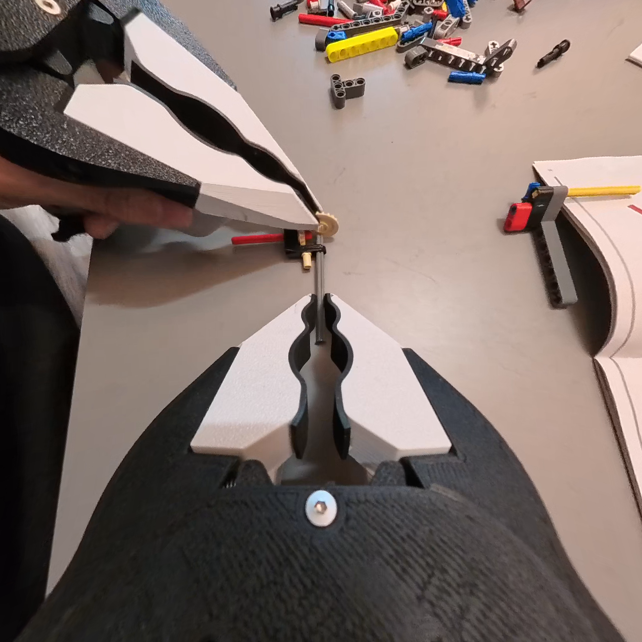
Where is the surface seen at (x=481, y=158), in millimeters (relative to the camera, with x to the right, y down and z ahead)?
(106, -107, 177)

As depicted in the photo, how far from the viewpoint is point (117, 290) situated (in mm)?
163

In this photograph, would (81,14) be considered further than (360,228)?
No

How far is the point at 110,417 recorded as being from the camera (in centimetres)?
14.3

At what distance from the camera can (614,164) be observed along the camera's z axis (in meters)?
0.17

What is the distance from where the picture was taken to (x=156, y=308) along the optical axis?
0.521 ft

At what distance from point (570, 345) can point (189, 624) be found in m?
0.19

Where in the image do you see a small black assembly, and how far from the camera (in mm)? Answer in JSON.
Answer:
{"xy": [295, 247], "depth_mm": 159}

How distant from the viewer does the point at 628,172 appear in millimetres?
164

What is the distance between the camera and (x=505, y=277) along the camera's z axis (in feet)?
0.51

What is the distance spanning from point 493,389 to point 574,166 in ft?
0.51

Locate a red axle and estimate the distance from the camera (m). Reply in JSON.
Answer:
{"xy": [255, 239], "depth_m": 0.162}

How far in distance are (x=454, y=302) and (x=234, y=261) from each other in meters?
0.13

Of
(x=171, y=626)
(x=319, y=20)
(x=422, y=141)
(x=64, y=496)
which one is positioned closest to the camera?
(x=171, y=626)

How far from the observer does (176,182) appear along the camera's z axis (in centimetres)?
9.8

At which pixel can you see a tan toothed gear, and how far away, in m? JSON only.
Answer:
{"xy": [327, 224], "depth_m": 0.153}

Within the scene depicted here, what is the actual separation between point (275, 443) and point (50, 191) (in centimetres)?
13.5

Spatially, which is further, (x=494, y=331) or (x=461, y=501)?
(x=494, y=331)

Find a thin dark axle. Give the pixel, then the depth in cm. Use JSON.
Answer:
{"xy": [320, 278], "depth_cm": 15.6}

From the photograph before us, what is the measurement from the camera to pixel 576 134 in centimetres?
17.9

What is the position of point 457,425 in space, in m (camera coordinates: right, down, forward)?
(0.035, 0.027, 0.069)
